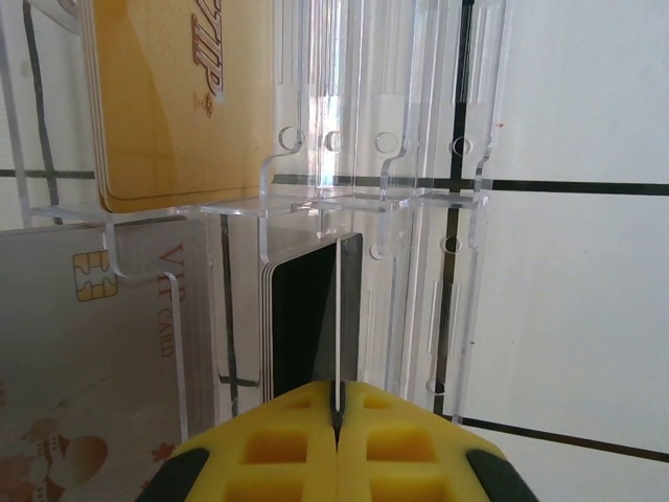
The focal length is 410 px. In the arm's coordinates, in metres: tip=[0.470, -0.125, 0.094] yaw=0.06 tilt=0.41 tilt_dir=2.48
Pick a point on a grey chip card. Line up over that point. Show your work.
Grey chip card: at (95, 346)
Spot straight below the gripper: (399, 298)
Offset right in the picture ≈ -0.056 m
Offset up in the picture ≈ 0.011 m (measured parallel to the ground, though from here the point appears below the landing spot)
Picture right, in the arm's axes = (cos(yaw), sin(yaw)) = (cos(0.06), sin(0.06)) = (0.998, 0.060)
Picture up, in the arm's axes = (-sin(yaw), cos(yaw)) = (-0.060, 0.998)
Move = offset right × picture right + offset up × picture up = -0.056 × (0.998, 0.060) + 0.011 × (-0.060, 0.998) = (-0.057, 0.008) m
New position = tip + move = (0.470, -0.125) + (-0.057, 0.008) = (0.413, -0.117) m
Length of the move = √((-0.057)² + 0.008²) = 0.058 m
Already lined up (within 0.02 m)? 0.058 ≥ 0.02, so no
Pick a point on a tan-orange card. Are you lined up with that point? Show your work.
Tan-orange card: at (179, 94)
Spot straight below the gripper: (399, 298)
Offset right in the picture ≈ -0.036 m
Offset up in the picture ≈ 0.068 m
Picture right, in the arm's axes = (cos(yaw), sin(yaw)) = (cos(0.06), sin(0.06)) = (0.998, 0.060)
Picture up, in the arm's axes = (-sin(yaw), cos(yaw)) = (-0.060, 0.998)
Move = offset right × picture right + offset up × picture up = -0.036 × (0.998, 0.060) + 0.068 × (-0.060, 0.998) = (-0.040, 0.066) m
New position = tip + move = (0.470, -0.125) + (-0.040, 0.066) = (0.430, -0.059) m
Length of the move = √((-0.040)² + 0.066²) = 0.077 m
Lined up (within 0.02 m)? 0.077 ≥ 0.02, so no
